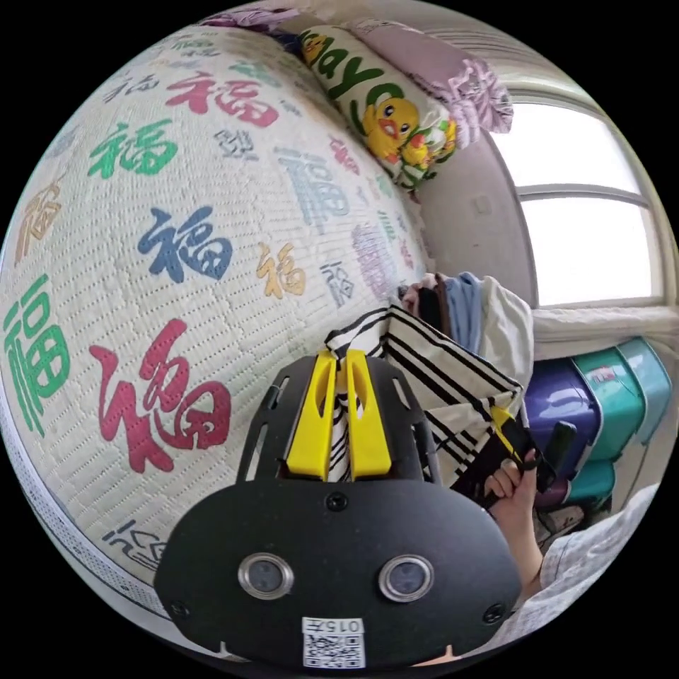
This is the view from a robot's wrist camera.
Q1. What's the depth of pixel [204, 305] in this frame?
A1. 0.123m, roughly.

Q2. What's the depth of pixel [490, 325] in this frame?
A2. 0.320m, roughly.

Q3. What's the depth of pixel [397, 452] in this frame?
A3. 0.065m, roughly.

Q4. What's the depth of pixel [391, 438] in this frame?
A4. 0.070m, roughly.

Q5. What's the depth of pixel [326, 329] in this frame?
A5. 0.222m, roughly.

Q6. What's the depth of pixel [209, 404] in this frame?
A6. 0.123m, roughly.

